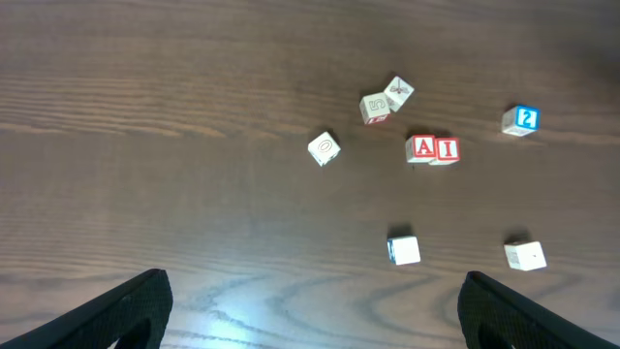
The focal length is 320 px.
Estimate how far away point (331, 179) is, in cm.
42.4
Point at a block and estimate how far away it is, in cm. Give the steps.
Position in the image: (521, 117)
Edges: (520, 106), (520, 136)
Size in pixels = 136 - 106 = 30 px
True size: about 4.1 cm
Depth = focal length * true size / size in pixels = 320 * 4.1 / 30 = 43.7 cm
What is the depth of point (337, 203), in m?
0.42
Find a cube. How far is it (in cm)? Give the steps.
Position in the image: (324, 148)
Edges: (314, 156), (334, 140)
Size in pixels = sqrt((334 - 314)^2 + (156 - 140)^2) = 26 px
True size: about 3.2 cm
Depth = focal length * true size / size in pixels = 320 * 3.2 / 26 = 39.4 cm
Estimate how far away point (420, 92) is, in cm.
44.7
